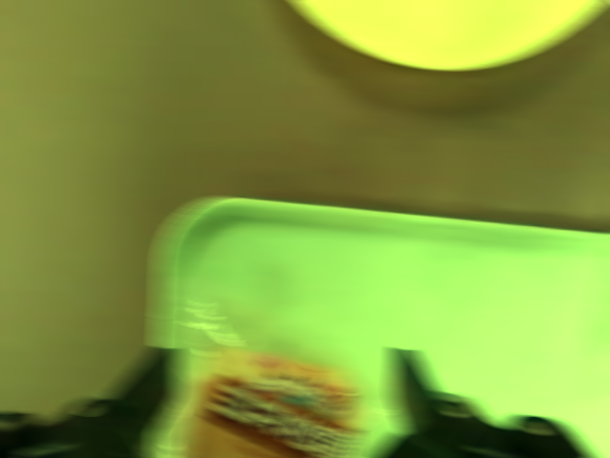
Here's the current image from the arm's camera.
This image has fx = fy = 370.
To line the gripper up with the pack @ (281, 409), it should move one millimetre left and seventeen millimetres down.
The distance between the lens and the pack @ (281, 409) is one hundred forty-five millimetres.
